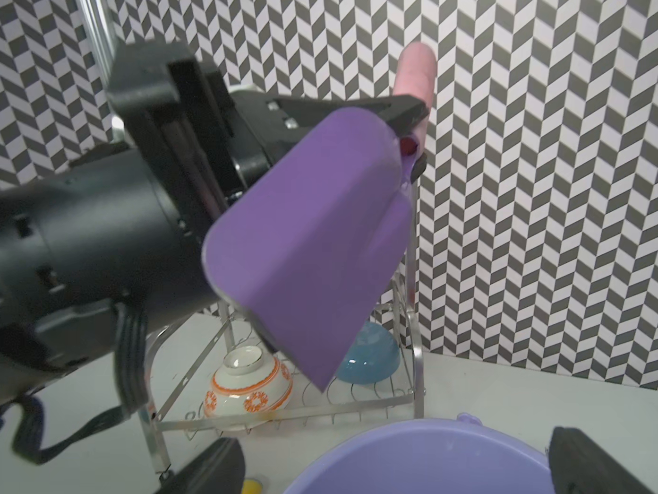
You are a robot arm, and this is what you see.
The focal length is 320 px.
The distance from the camera to the blue bowl located at [369, 356] is 44.5 centimetres.
In this image, the depth of the spot at [233, 376] is roughly 40.5 centimetres.
In the depth comparison of the spot at [51, 157] and the orange-and-white bowl located at [249, 389], the closer one is the orange-and-white bowl located at [249, 389].
Seen from the camera, the spot at [585, 335] lies at a depth of 44.5 centimetres.
Of the spot at [290, 56] and the spot at [260, 429], nearest the camera position is the spot at [260, 429].
By my estimate, the spot at [585, 185] is 40.1 centimetres from the camera.
The spot at [528, 13] lies at roughly 38.1 centimetres from the camera.
